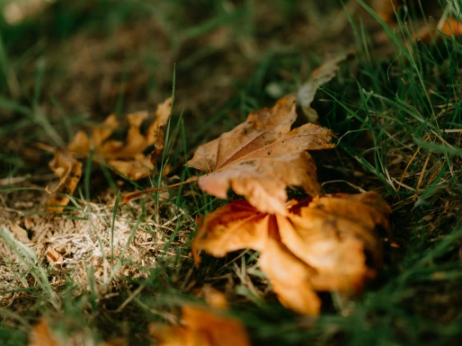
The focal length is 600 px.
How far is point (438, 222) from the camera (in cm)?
33.9
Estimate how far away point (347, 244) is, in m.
0.305
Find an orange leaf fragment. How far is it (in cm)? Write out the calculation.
Location: (303, 243)
Edge pixels: (193, 241), (382, 248)
Apparent size = √((382 − 193)² + (248 − 241)²) = 189 px
Real size ≈ 10.0 cm
Depth = focal length × real size / apparent size = 600 × 10.0 / 189 = 31.7 cm
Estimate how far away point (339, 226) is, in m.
0.313
